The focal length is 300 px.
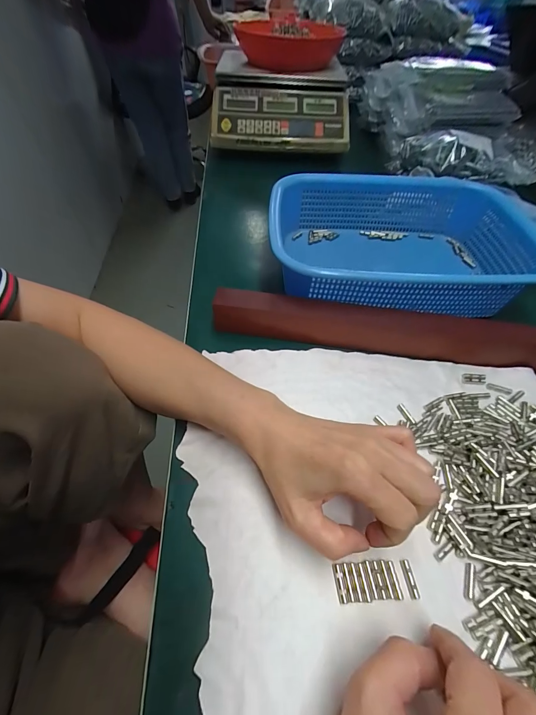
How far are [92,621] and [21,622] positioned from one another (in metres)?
0.070

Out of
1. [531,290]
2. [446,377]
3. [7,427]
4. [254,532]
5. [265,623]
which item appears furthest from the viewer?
[531,290]

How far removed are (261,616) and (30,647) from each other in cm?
29.8

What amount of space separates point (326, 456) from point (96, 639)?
359 mm

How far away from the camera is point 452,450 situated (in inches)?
9.49

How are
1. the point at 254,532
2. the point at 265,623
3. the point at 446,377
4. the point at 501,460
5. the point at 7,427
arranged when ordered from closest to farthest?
1. the point at 7,427
2. the point at 265,623
3. the point at 254,532
4. the point at 501,460
5. the point at 446,377

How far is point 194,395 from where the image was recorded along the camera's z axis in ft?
0.737

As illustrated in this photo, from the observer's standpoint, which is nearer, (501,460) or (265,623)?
(265,623)

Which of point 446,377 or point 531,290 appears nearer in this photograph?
point 446,377

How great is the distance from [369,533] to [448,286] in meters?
0.232

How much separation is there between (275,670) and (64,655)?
0.938 feet

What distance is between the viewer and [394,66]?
0.581 meters

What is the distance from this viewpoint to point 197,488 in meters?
0.223

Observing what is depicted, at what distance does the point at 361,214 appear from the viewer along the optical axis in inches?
16.75

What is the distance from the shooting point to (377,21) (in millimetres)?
714

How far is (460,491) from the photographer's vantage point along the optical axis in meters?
0.225

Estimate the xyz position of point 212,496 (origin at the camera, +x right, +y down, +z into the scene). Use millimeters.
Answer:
(-41, 102, 221)

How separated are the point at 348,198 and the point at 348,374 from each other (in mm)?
264

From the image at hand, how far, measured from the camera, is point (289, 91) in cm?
56.1

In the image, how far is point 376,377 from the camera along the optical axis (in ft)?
0.948

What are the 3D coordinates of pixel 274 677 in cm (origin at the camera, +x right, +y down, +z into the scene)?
(0.4, 17.6, 16.6)

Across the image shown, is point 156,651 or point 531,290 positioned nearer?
point 156,651

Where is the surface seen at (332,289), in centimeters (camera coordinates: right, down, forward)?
(6.5, -6.8, 30.1)
